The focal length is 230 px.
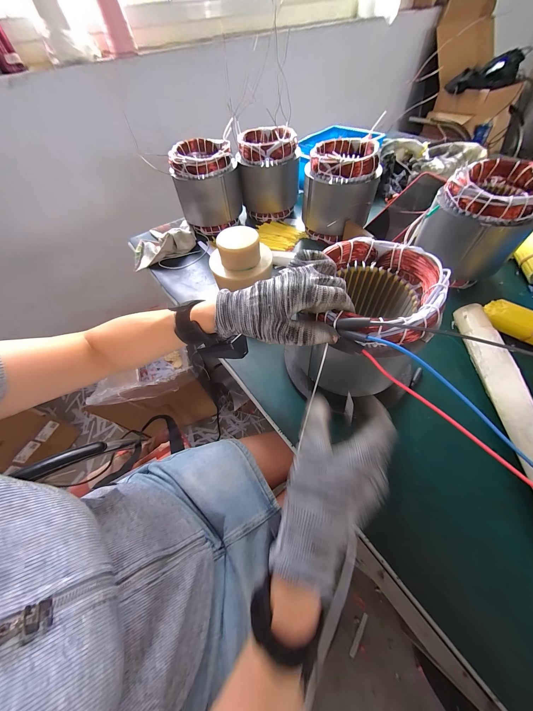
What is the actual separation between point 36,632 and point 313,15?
67.11 inches

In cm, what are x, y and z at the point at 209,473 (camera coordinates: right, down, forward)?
(-10.9, 22.6, 44.5)

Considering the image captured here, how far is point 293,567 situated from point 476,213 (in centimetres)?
51.7

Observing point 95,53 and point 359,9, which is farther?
point 359,9

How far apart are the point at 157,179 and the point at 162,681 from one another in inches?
43.37

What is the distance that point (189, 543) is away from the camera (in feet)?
1.10

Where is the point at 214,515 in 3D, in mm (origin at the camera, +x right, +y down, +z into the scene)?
(-89, 272, 396)

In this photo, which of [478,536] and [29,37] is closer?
[478,536]

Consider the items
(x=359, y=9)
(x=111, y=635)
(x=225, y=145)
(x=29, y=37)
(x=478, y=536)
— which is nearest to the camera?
(x=111, y=635)

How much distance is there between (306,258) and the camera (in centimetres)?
24.6

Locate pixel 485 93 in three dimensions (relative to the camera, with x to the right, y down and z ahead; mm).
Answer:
(1054, -1263, 1122)

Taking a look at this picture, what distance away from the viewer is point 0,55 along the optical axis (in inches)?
22.20

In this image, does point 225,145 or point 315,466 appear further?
point 225,145

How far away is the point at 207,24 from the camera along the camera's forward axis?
0.76 m

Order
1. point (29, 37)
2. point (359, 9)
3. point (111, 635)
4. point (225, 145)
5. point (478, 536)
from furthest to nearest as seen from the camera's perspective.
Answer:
point (359, 9) → point (29, 37) → point (225, 145) → point (478, 536) → point (111, 635)

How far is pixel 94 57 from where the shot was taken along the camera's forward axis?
64.0 centimetres

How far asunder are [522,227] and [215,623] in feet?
2.40

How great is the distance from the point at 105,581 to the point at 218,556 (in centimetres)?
23.7

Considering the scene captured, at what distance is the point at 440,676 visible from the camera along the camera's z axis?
0.54 metres

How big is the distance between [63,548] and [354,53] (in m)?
1.81

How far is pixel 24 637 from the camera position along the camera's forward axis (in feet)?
0.47

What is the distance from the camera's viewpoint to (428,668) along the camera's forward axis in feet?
1.89

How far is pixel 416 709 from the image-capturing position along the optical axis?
24.69 inches
